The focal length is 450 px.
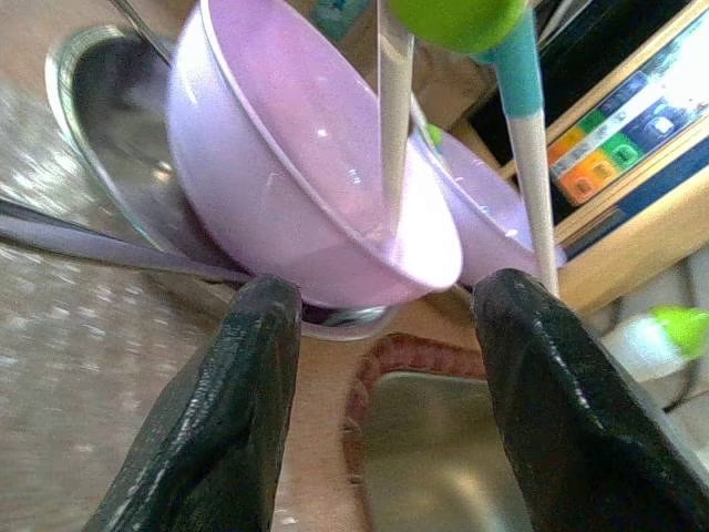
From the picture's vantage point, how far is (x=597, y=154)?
1.216 ft

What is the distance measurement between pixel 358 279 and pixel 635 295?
0.420 metres

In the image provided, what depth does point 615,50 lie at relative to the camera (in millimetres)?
386

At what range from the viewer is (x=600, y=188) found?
36.1 cm

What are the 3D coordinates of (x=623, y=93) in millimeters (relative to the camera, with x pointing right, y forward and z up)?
(224, 370, 139)

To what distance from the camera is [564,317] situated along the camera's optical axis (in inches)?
2.85

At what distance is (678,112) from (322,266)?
346mm

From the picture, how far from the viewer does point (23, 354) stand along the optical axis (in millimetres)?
107

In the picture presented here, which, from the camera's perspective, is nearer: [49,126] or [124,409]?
[124,409]

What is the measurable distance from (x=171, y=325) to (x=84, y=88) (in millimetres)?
96

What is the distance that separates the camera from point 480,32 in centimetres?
9.2

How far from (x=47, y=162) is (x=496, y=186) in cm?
31.4

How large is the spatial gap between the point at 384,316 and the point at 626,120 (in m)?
0.304

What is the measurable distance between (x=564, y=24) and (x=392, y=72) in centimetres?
41.7

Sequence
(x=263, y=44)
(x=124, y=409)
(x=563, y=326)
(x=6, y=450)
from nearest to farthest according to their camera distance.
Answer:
(x=563, y=326) < (x=6, y=450) < (x=124, y=409) < (x=263, y=44)

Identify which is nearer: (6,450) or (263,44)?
(6,450)

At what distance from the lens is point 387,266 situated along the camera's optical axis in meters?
0.139

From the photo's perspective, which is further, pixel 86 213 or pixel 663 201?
pixel 663 201

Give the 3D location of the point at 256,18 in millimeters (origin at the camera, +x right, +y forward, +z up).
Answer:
(-42, 192, 104)

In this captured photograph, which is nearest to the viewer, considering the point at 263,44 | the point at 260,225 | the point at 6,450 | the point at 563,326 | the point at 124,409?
the point at 563,326

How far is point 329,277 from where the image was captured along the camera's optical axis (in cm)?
14.4

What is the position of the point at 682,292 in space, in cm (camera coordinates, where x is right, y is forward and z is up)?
(31.9, 43.0, -3.1)

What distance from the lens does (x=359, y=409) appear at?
18.5cm
